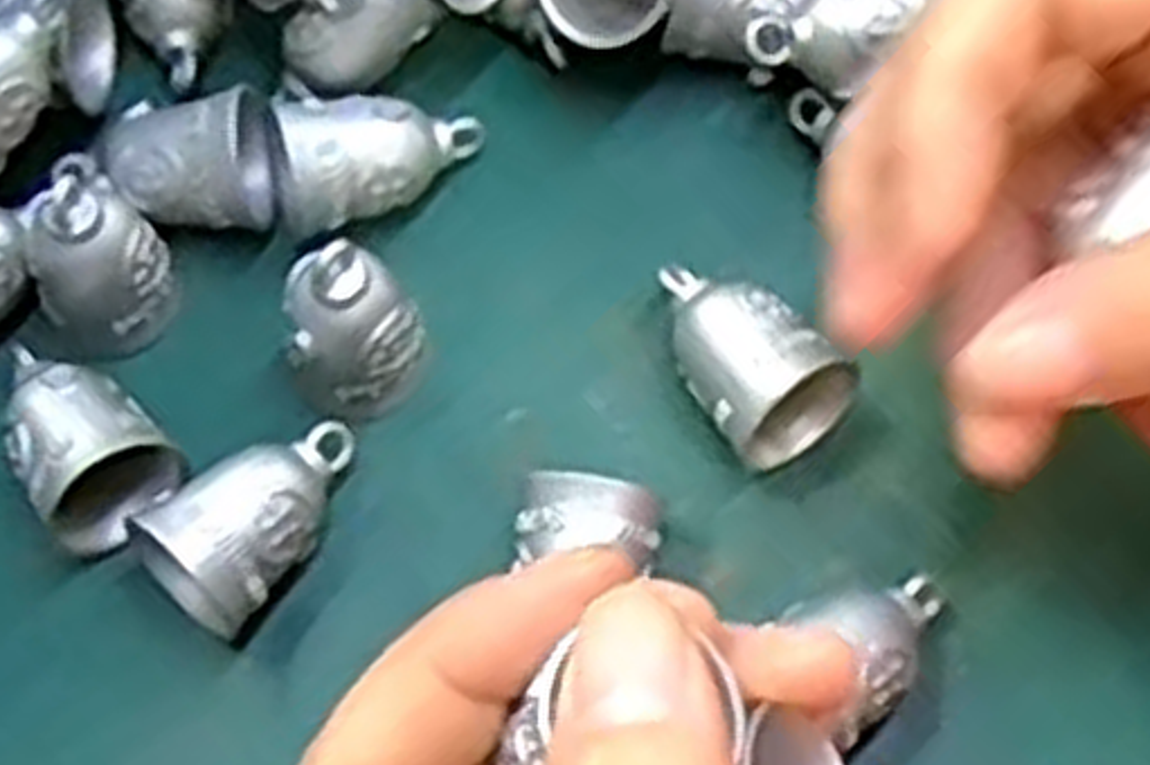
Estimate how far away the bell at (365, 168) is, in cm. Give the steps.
Edge pixels: (276, 140), (485, 140)
Physical span: about 3.7 cm
Apparent span = 485 - 276 = 209 px
Focal length: about 1740 px
Distance from the camera = focal length * physical span / apparent span = 1740 * 3.7 / 209 = 30.8 cm
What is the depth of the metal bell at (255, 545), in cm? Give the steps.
Edge pixels: (342, 422), (177, 607)
Physical span: about 4.0 cm
Apparent span = sqrt((342 - 177)^2 + (607 - 422)^2) = 248 px
Distance from the camera = focal length * physical span / apparent span = 1740 * 4.0 / 248 = 28.1 cm
